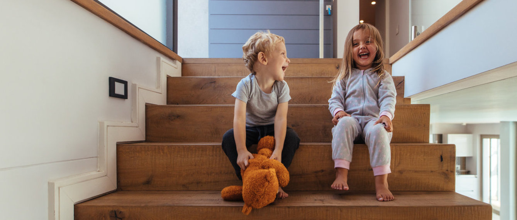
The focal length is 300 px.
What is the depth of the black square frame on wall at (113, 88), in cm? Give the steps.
Endpoints: (118, 78), (118, 98)
Physical size ≈ 7.7 cm
Size in pixels = 98 - 78 = 20 px
Depth = focal length * physical size / size in pixels = 300 * 7.7 / 20 = 115.5 cm
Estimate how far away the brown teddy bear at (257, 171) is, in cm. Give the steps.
Endpoints: (273, 136), (224, 200)
Physical size ≈ 24.1 cm
Size in pixels = sqrt((273 - 224)^2 + (200 - 136)^2) = 81 px
Depth = focal length * physical size / size in pixels = 300 * 24.1 / 81 = 89.3 cm
